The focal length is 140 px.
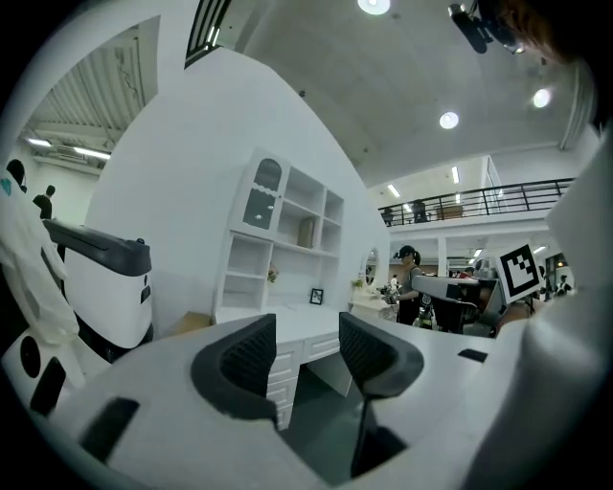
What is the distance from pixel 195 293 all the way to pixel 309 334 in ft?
2.67

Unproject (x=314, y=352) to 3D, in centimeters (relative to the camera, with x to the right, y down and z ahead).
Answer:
(4.6, 60.8, 69.5)

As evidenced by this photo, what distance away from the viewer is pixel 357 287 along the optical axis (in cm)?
190.3

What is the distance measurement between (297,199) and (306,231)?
36.4 cm

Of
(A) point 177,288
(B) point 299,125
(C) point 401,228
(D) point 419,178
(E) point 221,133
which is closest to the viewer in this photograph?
(A) point 177,288

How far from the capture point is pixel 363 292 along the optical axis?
1.94m

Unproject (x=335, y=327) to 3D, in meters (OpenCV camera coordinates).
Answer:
(0.188, 0.540, 0.842)

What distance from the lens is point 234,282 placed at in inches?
39.85

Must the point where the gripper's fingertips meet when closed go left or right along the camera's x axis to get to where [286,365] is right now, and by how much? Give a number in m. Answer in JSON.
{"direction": "left", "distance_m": 0.104}

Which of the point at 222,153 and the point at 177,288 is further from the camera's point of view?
the point at 222,153

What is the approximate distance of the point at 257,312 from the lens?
893 millimetres

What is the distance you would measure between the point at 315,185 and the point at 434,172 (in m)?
6.34

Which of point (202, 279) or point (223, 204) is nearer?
point (202, 279)

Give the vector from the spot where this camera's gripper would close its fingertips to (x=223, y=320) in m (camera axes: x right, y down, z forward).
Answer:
(-0.460, 0.365, 0.565)

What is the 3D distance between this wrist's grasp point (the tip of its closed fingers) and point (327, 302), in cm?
140.9

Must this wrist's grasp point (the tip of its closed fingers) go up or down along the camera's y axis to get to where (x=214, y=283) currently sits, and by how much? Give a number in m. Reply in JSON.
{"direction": "down", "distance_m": 0.236}

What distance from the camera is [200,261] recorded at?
0.88 meters

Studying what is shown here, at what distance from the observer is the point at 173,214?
2.562 feet

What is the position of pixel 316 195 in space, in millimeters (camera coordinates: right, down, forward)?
(101, -476, 1379)

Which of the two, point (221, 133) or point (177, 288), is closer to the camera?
point (177, 288)

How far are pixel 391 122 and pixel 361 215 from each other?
4324 mm

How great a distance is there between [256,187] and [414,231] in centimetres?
483.3

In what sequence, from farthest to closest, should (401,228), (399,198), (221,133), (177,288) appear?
(399,198), (401,228), (221,133), (177,288)

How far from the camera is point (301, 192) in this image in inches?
56.65

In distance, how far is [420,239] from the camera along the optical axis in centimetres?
382.2

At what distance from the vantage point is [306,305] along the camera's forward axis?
1.32 m

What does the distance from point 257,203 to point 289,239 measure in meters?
0.52
